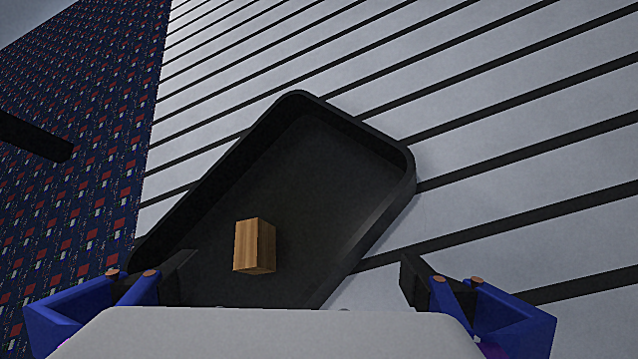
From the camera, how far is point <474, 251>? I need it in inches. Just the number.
7.7
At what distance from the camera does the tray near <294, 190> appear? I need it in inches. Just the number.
10.5
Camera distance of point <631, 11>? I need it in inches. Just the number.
9.1
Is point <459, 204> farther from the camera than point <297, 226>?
No.
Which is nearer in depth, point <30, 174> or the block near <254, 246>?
block near <254, 246>
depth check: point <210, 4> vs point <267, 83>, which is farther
point <210, 4>
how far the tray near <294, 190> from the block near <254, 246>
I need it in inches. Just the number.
2.9
